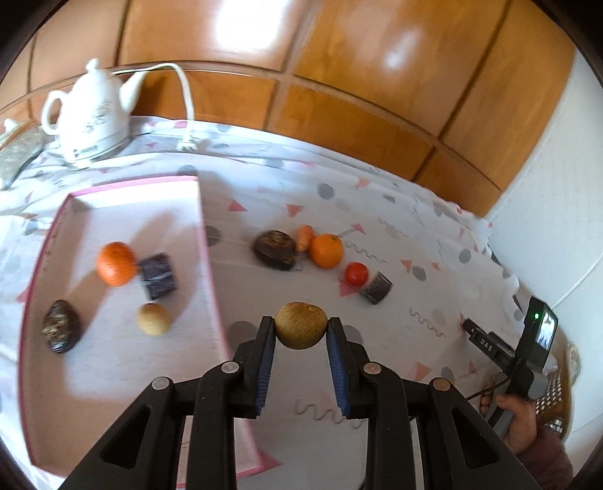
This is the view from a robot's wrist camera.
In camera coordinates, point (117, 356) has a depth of one hundred twenty-nine millimetres.
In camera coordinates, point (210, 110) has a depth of three hundred seventy millimetres.
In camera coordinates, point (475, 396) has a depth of two hundred ten millimetres.
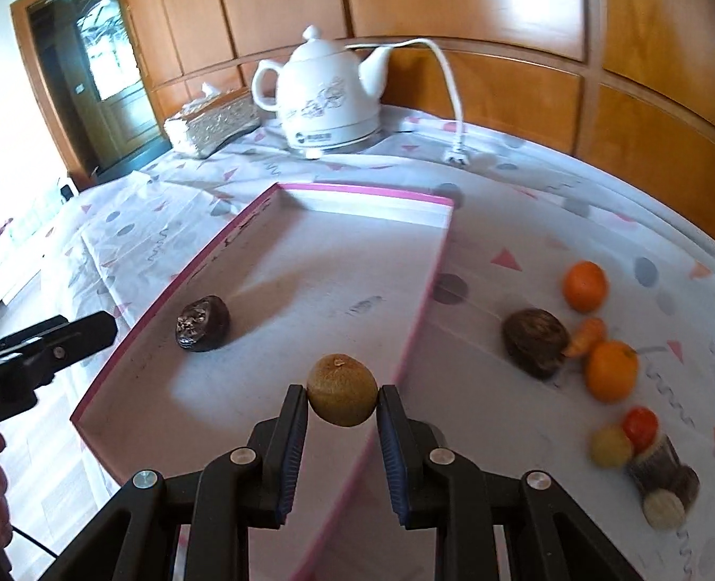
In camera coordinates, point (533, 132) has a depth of three hundred sixty-four millimetres.
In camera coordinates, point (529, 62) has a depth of three hundred two millimetres.
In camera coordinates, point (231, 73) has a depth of six hundred seventy-eight millimetres.
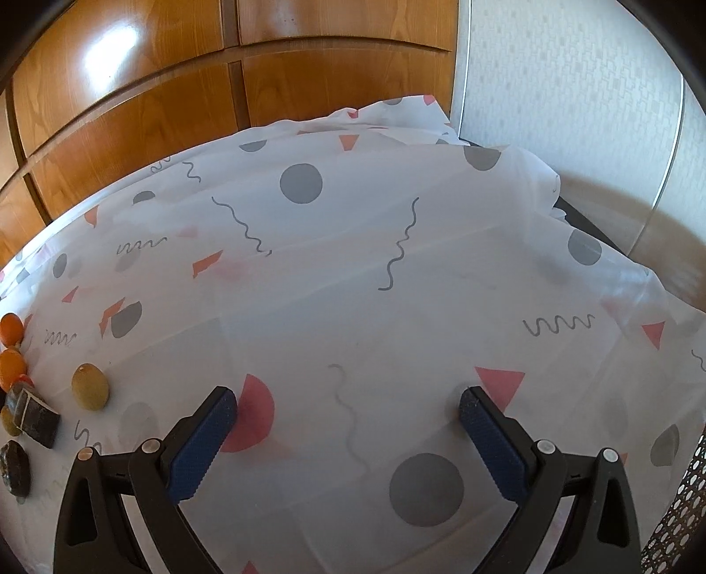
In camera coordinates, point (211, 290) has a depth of one hundred fifty-three millimetres.
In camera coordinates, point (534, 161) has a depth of one hundred fifty-five millimetres.
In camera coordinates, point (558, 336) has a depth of one hundred twenty-seven millimetres.
